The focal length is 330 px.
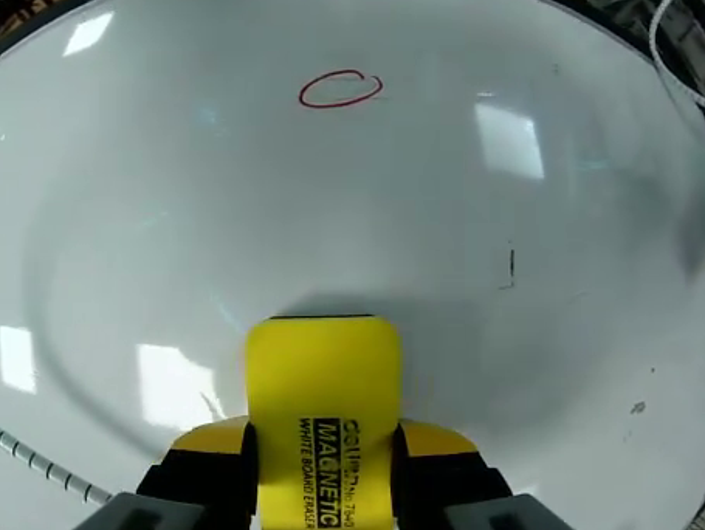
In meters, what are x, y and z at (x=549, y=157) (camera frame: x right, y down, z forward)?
(0.107, -0.059, 0.146)

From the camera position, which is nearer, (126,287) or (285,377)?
(285,377)

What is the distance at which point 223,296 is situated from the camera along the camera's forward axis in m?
0.12

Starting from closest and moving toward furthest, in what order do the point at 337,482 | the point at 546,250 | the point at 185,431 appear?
the point at 337,482, the point at 185,431, the point at 546,250

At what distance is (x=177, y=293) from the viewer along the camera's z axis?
120mm

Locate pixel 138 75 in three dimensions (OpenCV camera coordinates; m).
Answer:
(-0.118, -0.112, 0.134)

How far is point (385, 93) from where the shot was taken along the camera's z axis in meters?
0.14

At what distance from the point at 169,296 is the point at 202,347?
0.03 metres

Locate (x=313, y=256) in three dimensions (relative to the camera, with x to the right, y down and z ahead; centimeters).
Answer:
(-1.5, -0.3, 12.8)

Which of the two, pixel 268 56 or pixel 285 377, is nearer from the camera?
pixel 285 377

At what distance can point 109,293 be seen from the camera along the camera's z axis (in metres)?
0.12

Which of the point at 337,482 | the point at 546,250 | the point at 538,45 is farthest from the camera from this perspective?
the point at 538,45

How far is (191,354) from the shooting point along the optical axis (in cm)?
11.7

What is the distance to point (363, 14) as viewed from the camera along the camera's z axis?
150 mm

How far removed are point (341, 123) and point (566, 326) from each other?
14.3 centimetres

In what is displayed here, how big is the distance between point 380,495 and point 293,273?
3.43 inches

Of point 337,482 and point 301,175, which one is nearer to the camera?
point 337,482

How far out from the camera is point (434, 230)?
134 mm

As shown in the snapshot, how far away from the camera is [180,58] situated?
5.39 inches

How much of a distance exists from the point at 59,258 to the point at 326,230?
13.7cm

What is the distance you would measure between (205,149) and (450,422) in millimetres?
161

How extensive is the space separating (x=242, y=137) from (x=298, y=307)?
0.08 metres

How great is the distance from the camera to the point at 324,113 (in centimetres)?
13.7
